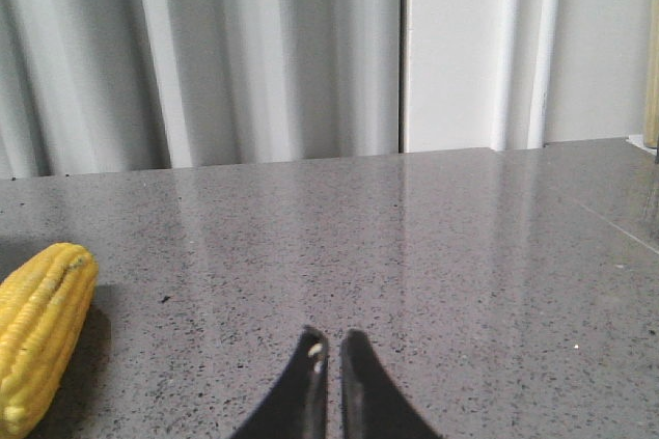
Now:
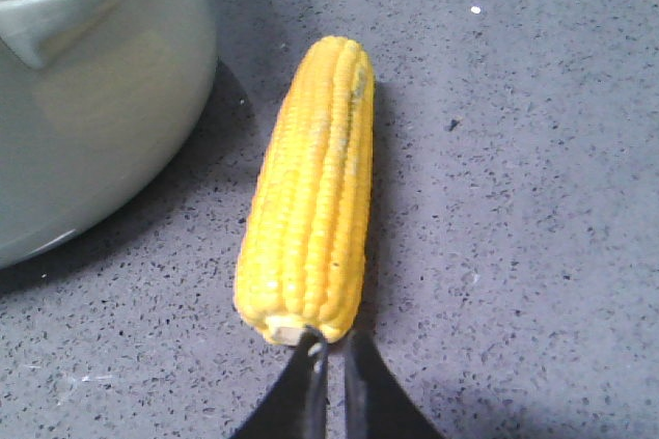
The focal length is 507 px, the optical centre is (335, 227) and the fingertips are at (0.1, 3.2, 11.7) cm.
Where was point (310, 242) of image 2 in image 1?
[3, 335]
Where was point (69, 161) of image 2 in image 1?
out of view
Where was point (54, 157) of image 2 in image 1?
out of view
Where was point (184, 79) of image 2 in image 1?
out of view
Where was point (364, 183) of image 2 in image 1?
[69, 315]
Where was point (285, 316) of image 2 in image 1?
out of view
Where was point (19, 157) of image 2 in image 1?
out of view
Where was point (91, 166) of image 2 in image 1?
out of view
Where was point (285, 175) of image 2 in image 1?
out of view
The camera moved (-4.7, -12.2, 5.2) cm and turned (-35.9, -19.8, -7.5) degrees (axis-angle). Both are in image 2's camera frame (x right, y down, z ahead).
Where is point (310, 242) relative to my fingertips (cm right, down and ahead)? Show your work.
Same point in image 1: (3, 335)
Lens distortion: small
With the camera's turn undone = (3, 335) rotated by (35.9, 19.8, 7.5) degrees = (211, -24)
Shift in y = -24 - 242 = -266 px
Pixels from centre = -24 - 227 = -251 px
Depth = (focal length * move down - pixels from centre * move ahead) / shift = (507 * (-12.2) - (-251) * 5.2) / (-266) = (-6185.4 - (-1305.2)) / (-266) = -4880.2 / (-266) = 18.3 cm
Right of the camera = (x - centre x) * depth / focal length = (310 - 335) * 18.3 / 507 = -0.9 cm
Down from the camera = (y - centre y) * depth / focal length = (242 - 227) * 18.3 / 507 = 0.5 cm
Offset = (right, down, depth) - fingertips = (-0.9, 0.5, 18.3) - (0.1, 3.2, 11.7) = (-1.0, -2.7, 6.6) cm
Between the fingers? no
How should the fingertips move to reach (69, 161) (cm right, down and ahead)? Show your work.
Same point in image 1: out of view, so can't triangulate
Depth by eye ≈ 21.0 cm
Right of the camera = (x - centre x) * depth / focal length = (69 - 335) * 21.0 / 507 = -11.0 cm
Down from the camera = (y - centre y) * depth / focal length = (161 - 227) * 21.0 / 507 = -2.7 cm
Offset = (right, down, depth) - fingertips = (-11.0, -2.7, 21.0) - (0.1, 3.2, 11.7) = (-11.1, -5.9, 9.3) cm
Between the fingers? no
